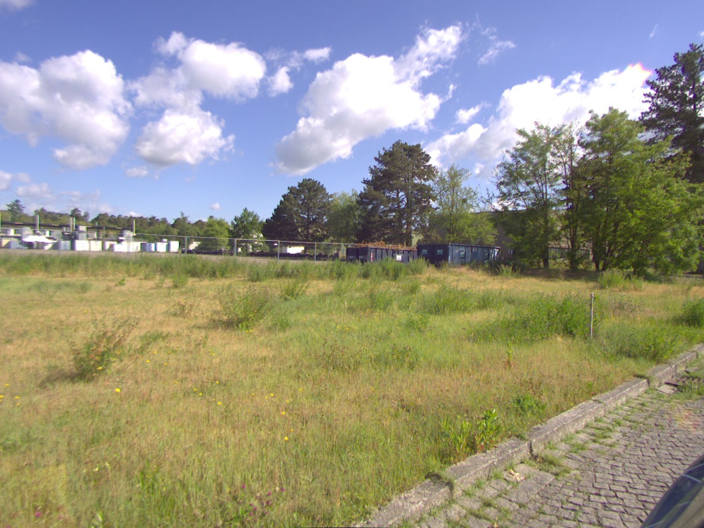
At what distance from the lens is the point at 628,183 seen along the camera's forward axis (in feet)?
81.6

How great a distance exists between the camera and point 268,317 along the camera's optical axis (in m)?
8.47

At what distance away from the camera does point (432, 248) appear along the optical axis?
27.7 meters

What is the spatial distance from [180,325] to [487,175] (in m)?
28.2

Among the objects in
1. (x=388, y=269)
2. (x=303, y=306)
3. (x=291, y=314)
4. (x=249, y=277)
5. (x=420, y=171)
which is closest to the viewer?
(x=291, y=314)

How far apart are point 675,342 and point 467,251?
21.7m

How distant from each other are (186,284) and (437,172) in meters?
65.6

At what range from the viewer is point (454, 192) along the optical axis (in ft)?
209

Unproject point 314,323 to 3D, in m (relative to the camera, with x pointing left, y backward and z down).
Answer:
(0.70, -8.24, 1.07)

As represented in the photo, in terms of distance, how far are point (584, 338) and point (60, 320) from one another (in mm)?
8884

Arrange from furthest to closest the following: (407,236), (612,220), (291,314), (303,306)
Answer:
(407,236)
(612,220)
(303,306)
(291,314)

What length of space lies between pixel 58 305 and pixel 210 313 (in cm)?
395

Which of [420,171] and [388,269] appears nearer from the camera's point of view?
[388,269]

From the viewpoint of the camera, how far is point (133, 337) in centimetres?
674

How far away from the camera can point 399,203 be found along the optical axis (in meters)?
67.9

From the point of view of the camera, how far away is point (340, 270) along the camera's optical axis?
18456 mm

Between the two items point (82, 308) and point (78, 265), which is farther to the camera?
point (78, 265)

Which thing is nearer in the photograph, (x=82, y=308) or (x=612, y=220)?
(x=82, y=308)

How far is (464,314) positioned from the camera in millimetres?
9549

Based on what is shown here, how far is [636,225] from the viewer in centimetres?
2393

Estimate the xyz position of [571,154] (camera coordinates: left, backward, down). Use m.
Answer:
(-13.07, -26.17, -6.30)

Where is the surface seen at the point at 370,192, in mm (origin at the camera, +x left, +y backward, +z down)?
(-2731, -64872, -10214)

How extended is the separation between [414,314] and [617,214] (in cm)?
2149
